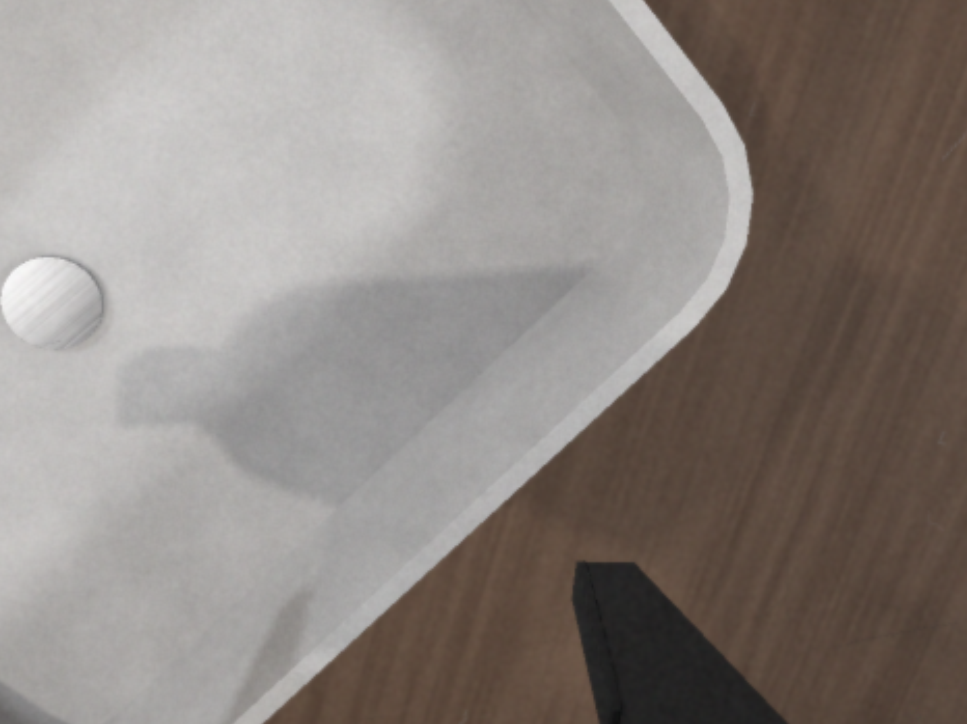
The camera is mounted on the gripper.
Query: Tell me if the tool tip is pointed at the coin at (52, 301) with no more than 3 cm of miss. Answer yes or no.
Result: no
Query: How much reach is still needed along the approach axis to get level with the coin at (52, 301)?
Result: 7.8 cm
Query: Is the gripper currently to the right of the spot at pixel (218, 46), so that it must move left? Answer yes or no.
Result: yes
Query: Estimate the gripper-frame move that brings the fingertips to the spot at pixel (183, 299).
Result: 2.7 cm to the left; 0.4 cm up; 8.3 cm forward
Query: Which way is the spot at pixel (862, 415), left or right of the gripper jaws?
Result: right
